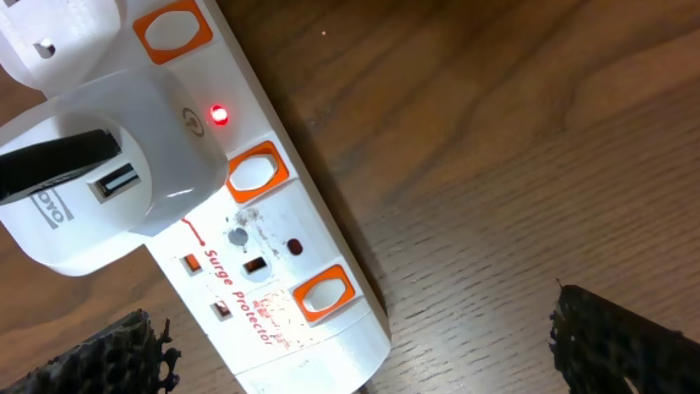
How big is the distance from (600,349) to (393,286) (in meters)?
0.112

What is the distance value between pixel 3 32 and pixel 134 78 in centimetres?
6.0

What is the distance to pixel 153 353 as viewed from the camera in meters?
0.096

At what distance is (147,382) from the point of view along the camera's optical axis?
9.3 centimetres

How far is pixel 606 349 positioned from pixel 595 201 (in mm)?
111

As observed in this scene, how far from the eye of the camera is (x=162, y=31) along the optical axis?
129mm

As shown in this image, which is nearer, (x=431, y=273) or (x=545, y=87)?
(x=545, y=87)

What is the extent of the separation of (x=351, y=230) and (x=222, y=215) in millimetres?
56

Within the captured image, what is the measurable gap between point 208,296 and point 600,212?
16.5 centimetres

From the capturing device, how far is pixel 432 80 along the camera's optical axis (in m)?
0.154

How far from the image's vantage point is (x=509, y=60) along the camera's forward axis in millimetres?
152

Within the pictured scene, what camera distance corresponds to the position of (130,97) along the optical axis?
0.106 meters

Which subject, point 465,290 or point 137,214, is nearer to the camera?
point 137,214

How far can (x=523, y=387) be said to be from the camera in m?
0.196

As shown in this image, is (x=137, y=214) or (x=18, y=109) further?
(x=18, y=109)

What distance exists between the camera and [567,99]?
0.155 m

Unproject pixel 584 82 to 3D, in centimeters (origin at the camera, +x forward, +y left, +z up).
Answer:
(15.3, -9.0, 4.4)

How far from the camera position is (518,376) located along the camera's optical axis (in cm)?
19.4

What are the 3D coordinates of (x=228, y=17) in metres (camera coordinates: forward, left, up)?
(0.150, 0.047, 0.069)

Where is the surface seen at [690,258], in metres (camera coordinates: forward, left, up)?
(0.173, -0.146, -0.026)

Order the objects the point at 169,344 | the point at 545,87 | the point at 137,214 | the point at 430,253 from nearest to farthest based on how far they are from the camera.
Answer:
the point at 137,214 → the point at 545,87 → the point at 430,253 → the point at 169,344

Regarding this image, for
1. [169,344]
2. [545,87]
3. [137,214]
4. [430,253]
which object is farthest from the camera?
[169,344]

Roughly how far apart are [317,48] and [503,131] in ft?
0.265
